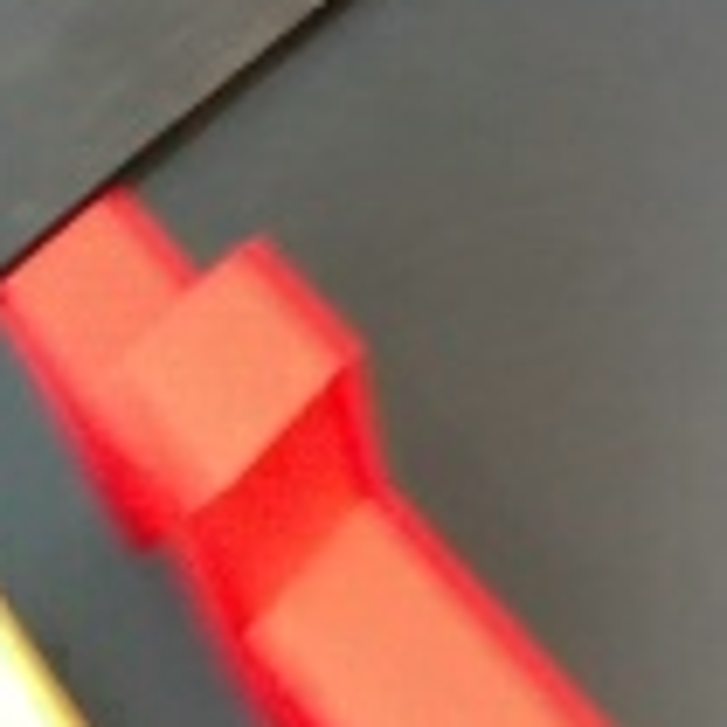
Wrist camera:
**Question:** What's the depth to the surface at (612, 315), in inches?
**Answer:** Depth: 12.2 inches.

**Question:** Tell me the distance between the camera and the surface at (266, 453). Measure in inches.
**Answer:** The surface at (266, 453) sits about 7.3 inches away.

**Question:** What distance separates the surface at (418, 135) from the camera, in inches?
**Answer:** Close to 14.0 inches.

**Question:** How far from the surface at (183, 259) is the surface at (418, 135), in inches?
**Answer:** approx 3.1 inches

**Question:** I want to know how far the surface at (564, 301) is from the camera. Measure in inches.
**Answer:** Approximately 12.5 inches.

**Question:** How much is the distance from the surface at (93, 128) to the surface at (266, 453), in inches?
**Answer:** 7.4 inches

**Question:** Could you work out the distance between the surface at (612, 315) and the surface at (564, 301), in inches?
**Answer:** It comes to 0.6 inches.

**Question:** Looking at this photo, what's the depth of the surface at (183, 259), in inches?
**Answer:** Around 13.5 inches.

